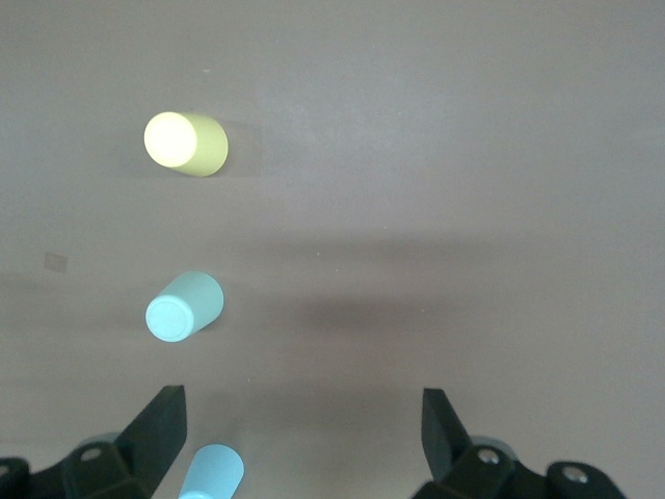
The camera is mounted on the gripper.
The horizontal offset in the image from the tool tip to the light blue cup at column 190, row 301 is 15.1 cm left.
The approach-axis offset between the TCP and the light blue cup at column 190, row 301 is 29.4 cm.
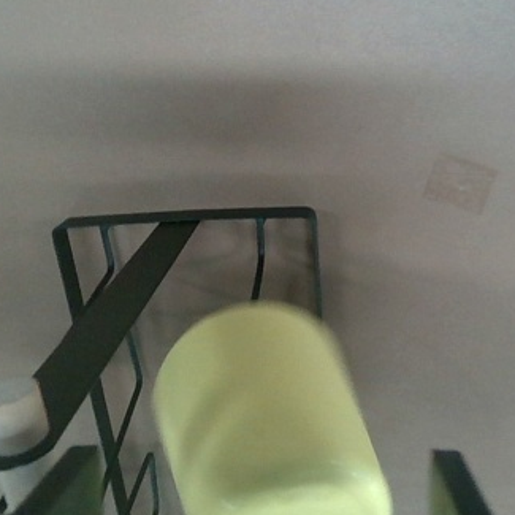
The approach-axis offset between the TCP and the yellow cup is 0.6 cm.
